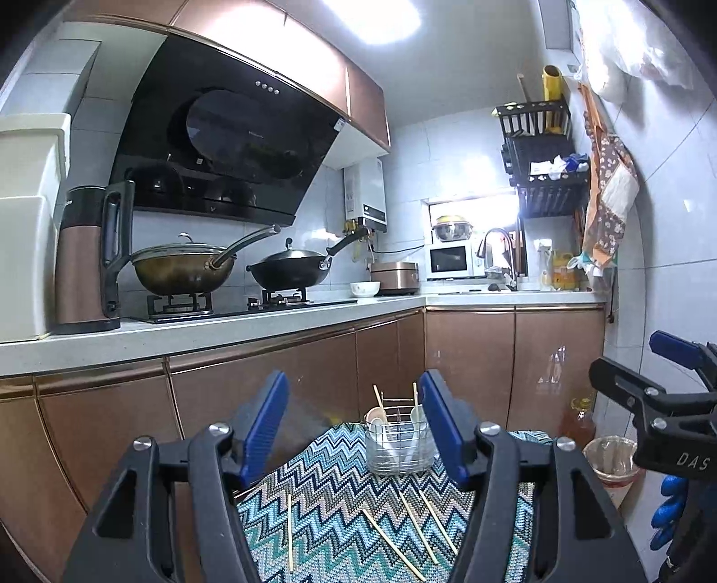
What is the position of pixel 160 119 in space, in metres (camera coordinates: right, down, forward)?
(-0.591, -0.526, 0.550)

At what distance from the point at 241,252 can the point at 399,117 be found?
5.258 feet

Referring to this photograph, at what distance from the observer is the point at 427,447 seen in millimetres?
476

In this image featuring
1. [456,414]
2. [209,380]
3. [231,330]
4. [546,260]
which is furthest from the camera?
[546,260]

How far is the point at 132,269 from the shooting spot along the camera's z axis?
2.298ft

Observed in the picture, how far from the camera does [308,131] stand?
98.3cm

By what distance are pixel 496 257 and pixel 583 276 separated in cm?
59.0

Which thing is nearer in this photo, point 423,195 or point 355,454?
point 355,454

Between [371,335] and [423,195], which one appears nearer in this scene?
[371,335]

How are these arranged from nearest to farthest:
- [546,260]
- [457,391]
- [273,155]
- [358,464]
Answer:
[358,464], [273,155], [457,391], [546,260]

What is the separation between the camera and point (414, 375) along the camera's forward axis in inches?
47.44

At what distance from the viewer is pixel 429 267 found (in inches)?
72.83

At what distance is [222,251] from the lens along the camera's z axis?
0.628 m

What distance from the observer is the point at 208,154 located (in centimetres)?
67.6

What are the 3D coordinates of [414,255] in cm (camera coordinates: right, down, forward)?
(39.6, -25.7, 192.0)

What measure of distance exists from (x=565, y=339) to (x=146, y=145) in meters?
1.730

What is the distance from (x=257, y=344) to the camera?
1.745ft

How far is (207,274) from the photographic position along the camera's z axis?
24.87 inches

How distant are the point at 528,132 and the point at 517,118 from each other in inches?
3.58

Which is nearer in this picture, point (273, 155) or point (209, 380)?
point (209, 380)

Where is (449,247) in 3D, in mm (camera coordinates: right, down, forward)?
(606, -297, 1756)

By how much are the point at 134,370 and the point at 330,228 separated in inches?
56.49

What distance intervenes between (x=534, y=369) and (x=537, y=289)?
65.0cm
